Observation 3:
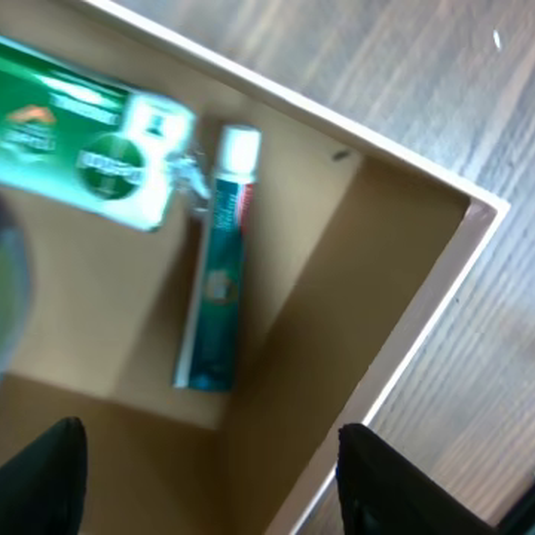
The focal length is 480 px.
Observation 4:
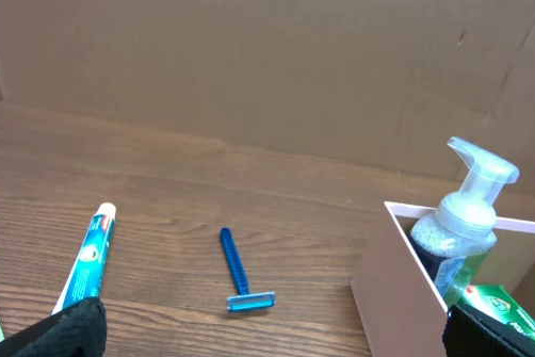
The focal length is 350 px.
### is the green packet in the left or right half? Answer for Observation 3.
left

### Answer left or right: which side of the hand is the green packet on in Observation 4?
right

